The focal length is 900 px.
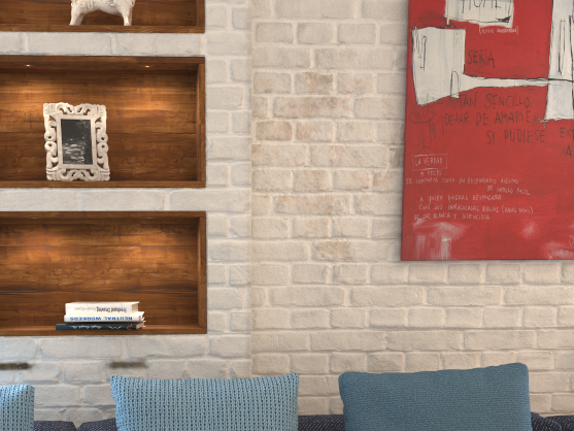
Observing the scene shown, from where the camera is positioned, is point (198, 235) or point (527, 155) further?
point (527, 155)

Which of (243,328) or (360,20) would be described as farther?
(360,20)

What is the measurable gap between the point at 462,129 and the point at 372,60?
0.36 m

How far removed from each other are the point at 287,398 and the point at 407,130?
103 centimetres

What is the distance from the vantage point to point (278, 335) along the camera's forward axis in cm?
298

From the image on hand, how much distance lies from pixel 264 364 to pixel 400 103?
0.94 meters

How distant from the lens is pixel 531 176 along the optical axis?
122 inches

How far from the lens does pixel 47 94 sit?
2.90m

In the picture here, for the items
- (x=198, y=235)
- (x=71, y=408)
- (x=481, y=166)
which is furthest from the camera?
(x=481, y=166)

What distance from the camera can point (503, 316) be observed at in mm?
3091

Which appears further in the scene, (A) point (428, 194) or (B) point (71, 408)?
(A) point (428, 194)

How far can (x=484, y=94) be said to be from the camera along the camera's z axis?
3.07m

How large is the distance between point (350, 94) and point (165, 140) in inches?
23.9

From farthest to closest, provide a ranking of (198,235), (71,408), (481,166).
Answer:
(481,166)
(198,235)
(71,408)

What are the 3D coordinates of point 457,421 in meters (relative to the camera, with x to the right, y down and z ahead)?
(0.47, 0.55, 2.43)

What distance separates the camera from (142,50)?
2.78 metres

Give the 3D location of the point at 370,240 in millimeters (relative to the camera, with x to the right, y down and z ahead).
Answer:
(272, 86, 3036)

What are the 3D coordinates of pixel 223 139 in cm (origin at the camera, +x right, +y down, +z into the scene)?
(-19, -22, 280)

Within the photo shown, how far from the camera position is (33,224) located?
2.88 m

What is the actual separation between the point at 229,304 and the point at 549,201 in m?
1.12

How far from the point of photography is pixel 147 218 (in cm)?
283

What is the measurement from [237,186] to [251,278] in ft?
1.10

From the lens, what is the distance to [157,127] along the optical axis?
2.95 metres
